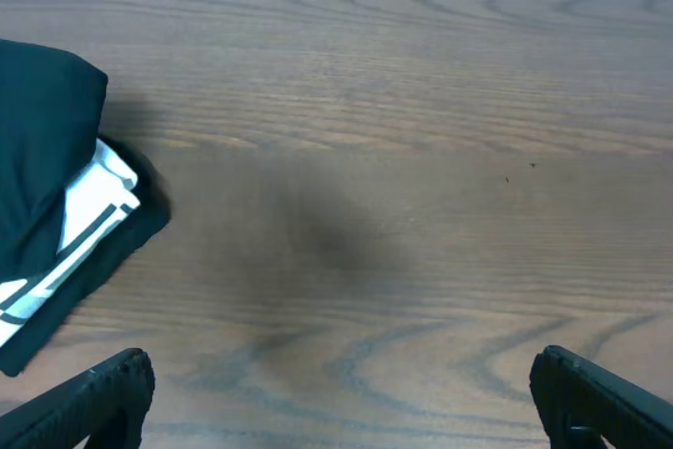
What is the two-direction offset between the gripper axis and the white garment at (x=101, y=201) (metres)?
left 0.169 metres, down 0.036 metres
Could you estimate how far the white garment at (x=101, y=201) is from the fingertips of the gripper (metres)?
~0.254 metres
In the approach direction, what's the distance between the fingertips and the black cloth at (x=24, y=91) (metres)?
~0.202 metres
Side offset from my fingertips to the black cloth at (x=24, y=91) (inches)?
left 8.2 inches
